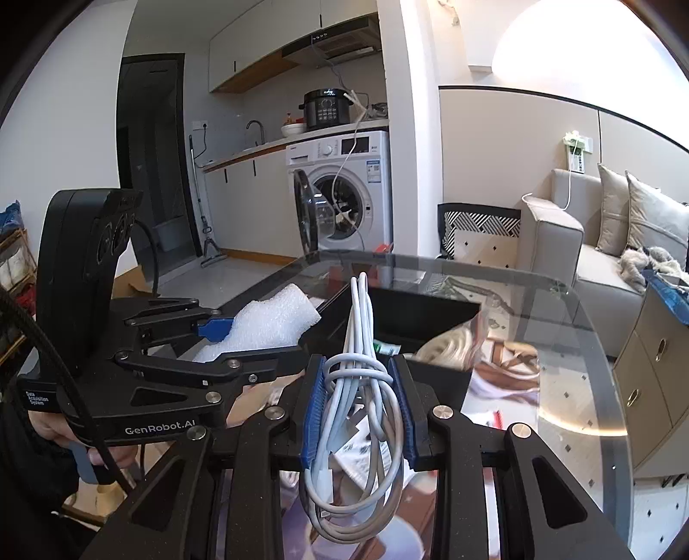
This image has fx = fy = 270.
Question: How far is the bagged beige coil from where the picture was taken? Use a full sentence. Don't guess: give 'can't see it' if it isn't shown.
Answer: In this image, the depth of the bagged beige coil is roughly 0.8 feet.

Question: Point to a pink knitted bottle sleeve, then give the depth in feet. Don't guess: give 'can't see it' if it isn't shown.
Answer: can't see it

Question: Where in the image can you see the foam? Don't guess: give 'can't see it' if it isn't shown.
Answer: [266, 323]

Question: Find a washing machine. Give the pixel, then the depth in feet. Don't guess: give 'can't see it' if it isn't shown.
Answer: [345, 194], 4.2 feet

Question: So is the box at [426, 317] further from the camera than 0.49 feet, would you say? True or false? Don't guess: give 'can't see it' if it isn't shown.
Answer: true

